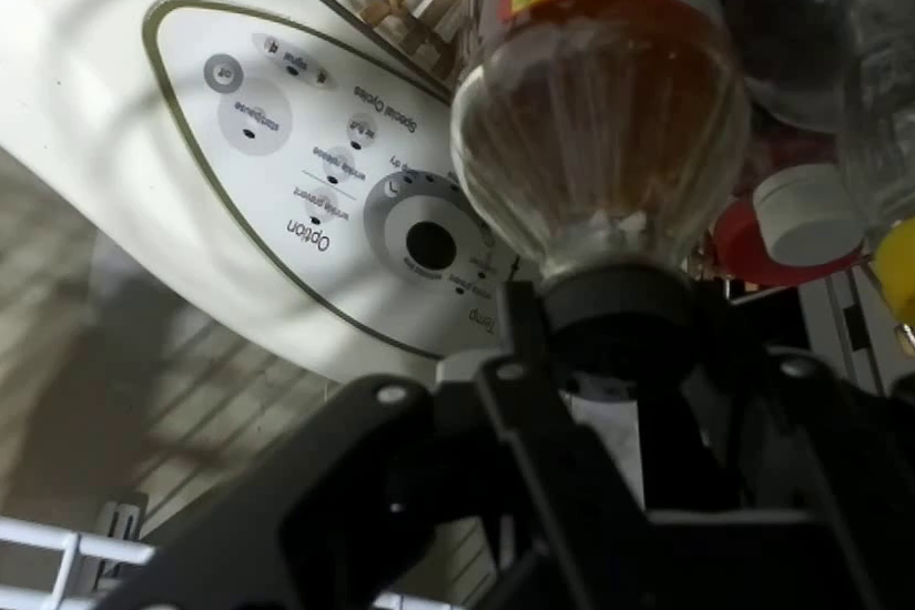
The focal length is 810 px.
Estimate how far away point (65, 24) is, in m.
0.356
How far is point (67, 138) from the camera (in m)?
0.374
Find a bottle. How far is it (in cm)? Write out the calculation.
Position in the image: (600, 102)
Endpoints: (465, 53), (732, 53)
Span in pixels = 732 − 465 = 267 px
True span ≈ 6.5 cm
Depth = focal length × true span / span in pixels = 810 × 6.5 / 267 = 19.7 cm
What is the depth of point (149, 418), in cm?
62.5
